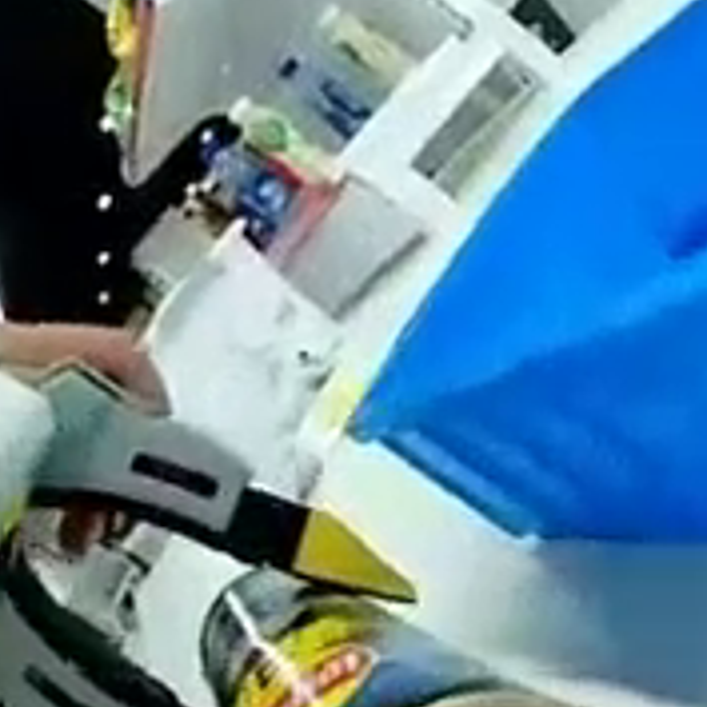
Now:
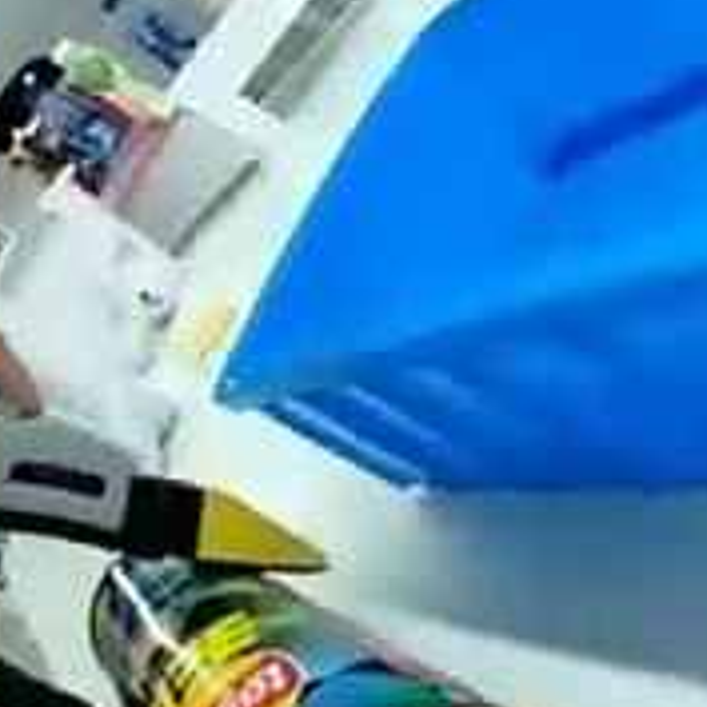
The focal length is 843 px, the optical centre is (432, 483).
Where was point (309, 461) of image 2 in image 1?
[431, 506]
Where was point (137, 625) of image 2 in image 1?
[240, 634]
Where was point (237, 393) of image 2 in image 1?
[364, 426]
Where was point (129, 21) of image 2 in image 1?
[306, 89]
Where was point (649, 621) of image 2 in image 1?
out of view
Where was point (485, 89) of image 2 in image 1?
[627, 163]
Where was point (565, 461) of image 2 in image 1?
[663, 507]
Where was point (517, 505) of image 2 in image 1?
[622, 557]
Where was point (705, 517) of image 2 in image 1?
out of view
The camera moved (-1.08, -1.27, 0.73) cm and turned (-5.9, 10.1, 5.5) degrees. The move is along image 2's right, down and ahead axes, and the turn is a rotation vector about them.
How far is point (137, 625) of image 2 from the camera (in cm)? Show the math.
In image 1: (240, 634)
Lens distortion: too large to triangulate
Estimated depth: about 21.1 cm
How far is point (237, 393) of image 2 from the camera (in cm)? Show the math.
In image 1: (364, 426)
Lens distortion: small
Without the rotation = (364, 426) rotated by (5.9, -10.1, -5.5) degrees = (199, 349)
Disparity in y = 349 - 393 = -44 px
Pixels from centre = 349 - 483 = -134 px
Depth = (focal length * move down - pixels from centre * move ahead) / disparity = (843 * (-1.27) - (-134) * 0.73) / (-44) = (-1070.61 - (-97.82)) / (-44) = -972.79 / (-44) = 22.1 cm
